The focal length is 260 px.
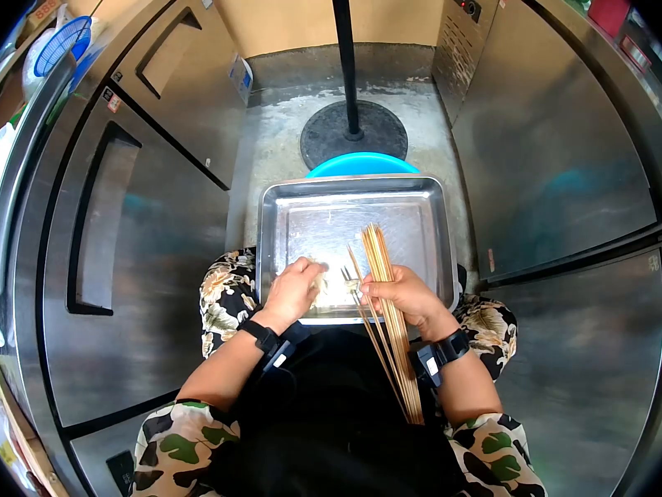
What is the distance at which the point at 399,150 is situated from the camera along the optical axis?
2.976 ft

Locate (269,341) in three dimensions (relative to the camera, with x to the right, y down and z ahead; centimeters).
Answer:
(-9.2, 13.9, 35.7)

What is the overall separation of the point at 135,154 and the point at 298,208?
36.7 cm

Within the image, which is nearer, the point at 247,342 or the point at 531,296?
the point at 247,342

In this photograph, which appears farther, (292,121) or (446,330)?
(292,121)

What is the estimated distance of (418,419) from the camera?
322 millimetres

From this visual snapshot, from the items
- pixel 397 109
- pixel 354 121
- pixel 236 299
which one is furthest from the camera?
pixel 397 109

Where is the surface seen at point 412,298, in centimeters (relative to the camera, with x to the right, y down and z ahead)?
(11.0, 6.7, 32.6)

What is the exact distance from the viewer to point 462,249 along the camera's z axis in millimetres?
842

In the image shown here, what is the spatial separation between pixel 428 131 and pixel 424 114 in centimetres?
11.4

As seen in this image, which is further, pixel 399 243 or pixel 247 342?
pixel 399 243

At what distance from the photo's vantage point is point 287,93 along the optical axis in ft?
3.37

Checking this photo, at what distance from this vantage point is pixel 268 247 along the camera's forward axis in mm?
518

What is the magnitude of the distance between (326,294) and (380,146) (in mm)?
646

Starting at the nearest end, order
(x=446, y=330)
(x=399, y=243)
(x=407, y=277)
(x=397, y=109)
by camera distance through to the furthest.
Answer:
(x=446, y=330)
(x=407, y=277)
(x=399, y=243)
(x=397, y=109)

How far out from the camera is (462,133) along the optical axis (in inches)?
28.93

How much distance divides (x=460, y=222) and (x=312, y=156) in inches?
23.90

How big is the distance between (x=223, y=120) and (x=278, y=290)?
574mm

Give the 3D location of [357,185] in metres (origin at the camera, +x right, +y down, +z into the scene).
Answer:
(0.057, -0.137, 0.539)

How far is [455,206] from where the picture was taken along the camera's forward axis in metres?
0.87

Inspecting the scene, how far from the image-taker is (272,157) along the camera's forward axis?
38.84 inches

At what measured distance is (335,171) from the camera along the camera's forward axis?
568 mm

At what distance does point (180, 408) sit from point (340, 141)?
3.074 feet
